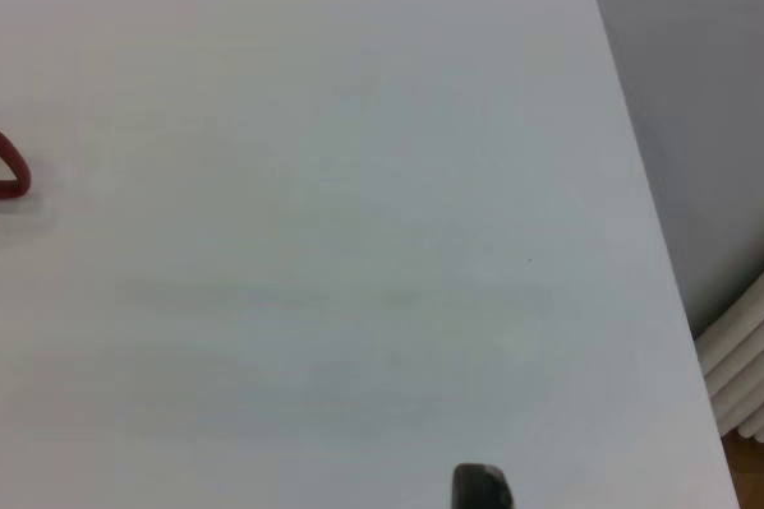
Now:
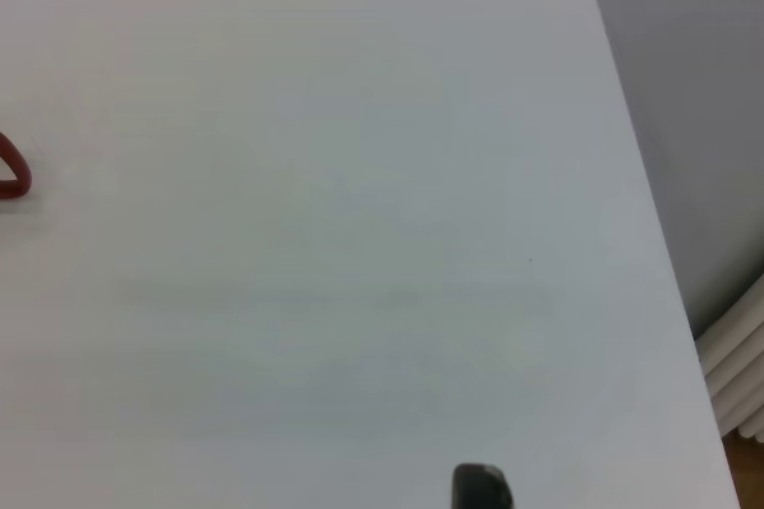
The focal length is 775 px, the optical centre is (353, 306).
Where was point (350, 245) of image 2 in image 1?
[350, 245]
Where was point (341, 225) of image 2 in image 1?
[341, 225]
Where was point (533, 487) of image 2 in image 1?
[532, 488]
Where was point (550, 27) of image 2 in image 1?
[549, 27]
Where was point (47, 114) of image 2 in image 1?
[47, 113]
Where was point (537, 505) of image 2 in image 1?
[536, 506]
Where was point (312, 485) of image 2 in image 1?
[311, 485]
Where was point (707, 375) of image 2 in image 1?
[706, 375]
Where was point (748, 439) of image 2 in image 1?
[747, 439]
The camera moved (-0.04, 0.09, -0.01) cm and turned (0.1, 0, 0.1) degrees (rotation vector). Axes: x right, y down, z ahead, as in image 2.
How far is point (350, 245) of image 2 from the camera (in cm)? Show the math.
In image 1: (350, 245)
Lens distortion: small
Corrected for the turn = (350, 245) rotated by (-0.1, 0, -0.1) degrees = (350, 246)
Shift in y = 246 - 245 = 1 px, too small to triangulate
Depth by eye ~ 56.9 cm
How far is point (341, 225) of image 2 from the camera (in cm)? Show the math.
In image 1: (341, 225)
Lens distortion: small
Corrected for the turn = (341, 225) rotated by (-0.1, 0, -0.1) degrees = (341, 226)
Shift in y = 226 - 225 = 1 px, too small to triangulate
Depth by eye ~ 57.8 cm
